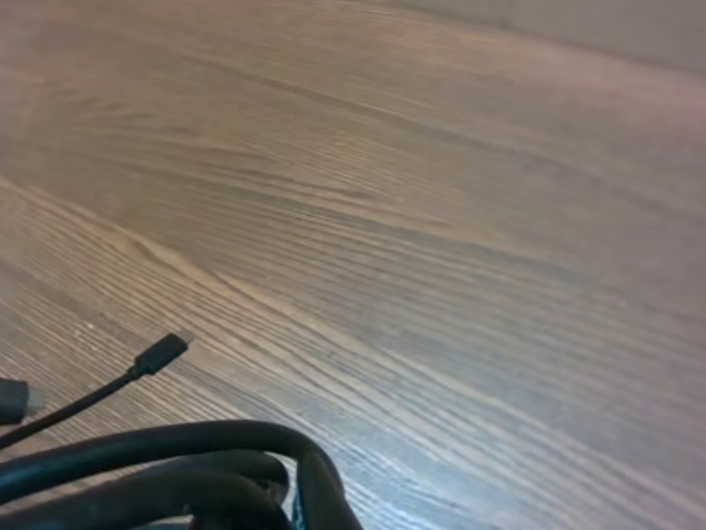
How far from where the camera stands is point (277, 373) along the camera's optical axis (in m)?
0.384

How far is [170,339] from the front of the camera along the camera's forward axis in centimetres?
39.7

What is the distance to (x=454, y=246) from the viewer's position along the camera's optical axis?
44.3 centimetres

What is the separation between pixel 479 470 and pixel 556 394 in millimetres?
74

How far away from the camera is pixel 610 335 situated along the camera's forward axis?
0.403 meters

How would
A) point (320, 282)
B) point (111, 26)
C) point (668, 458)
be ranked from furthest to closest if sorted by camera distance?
point (111, 26)
point (320, 282)
point (668, 458)

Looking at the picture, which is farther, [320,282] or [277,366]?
[320,282]

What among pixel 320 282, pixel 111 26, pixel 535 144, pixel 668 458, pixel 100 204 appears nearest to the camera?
pixel 668 458

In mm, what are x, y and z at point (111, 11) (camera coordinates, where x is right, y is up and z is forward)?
(-279, 294, 620)

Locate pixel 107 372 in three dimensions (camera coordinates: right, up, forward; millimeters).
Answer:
(-176, -77, 382)

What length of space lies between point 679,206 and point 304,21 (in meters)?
0.397

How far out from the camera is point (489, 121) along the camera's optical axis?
1.689ft

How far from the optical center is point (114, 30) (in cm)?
59.9

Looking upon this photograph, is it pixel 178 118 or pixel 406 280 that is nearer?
pixel 406 280

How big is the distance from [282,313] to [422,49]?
322 millimetres

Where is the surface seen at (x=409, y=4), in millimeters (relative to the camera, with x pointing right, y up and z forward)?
(59, 278, 611)

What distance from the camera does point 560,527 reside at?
1.104ft

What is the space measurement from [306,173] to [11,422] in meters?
0.297

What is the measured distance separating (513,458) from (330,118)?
0.325 meters

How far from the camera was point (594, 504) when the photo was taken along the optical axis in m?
0.343

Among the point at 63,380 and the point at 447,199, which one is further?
the point at 447,199

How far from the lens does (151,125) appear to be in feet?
1.699

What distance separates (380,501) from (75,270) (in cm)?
29.1
